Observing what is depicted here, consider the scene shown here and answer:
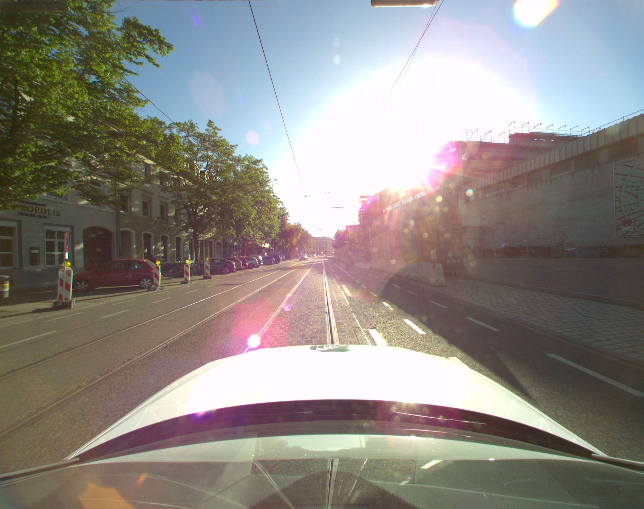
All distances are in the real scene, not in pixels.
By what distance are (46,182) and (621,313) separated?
16094 mm

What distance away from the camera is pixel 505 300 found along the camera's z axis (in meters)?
6.92

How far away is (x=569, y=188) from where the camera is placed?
24.8 metres

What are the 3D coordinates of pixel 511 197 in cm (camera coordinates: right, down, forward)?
(2381, -709, 3096)

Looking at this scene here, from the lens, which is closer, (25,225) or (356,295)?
(356,295)

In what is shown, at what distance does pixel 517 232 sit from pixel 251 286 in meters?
33.7

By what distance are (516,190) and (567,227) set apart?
741 centimetres

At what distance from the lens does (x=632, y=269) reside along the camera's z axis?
419 inches

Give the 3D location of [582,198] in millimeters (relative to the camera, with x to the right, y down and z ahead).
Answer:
(25177, -5312, 23708)

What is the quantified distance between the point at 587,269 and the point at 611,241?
1712 cm

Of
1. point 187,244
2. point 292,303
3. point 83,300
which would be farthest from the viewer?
point 187,244

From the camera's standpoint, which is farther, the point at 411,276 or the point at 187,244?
the point at 187,244

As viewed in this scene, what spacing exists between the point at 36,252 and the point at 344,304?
1648 centimetres

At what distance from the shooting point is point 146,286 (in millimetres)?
12407

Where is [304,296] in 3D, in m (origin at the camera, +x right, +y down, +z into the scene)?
(-0.79, 1.52, 8.53)

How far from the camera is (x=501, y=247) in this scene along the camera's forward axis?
107 feet

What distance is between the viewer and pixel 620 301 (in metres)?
6.07

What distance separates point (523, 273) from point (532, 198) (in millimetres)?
23584

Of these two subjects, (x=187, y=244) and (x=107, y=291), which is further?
(x=187, y=244)

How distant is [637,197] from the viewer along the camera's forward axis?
20014 millimetres

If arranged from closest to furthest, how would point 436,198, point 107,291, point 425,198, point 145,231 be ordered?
point 107,291 → point 145,231 → point 436,198 → point 425,198

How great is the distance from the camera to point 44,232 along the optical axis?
42.3ft

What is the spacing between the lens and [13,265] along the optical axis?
1172 centimetres
